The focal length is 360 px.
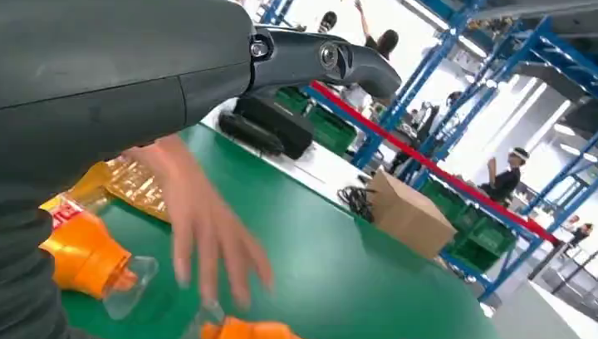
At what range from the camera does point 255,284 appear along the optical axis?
47.6 cm

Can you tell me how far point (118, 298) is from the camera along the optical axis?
0.33 m

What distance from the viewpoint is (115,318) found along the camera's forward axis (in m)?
0.33

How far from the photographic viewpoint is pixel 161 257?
427 mm
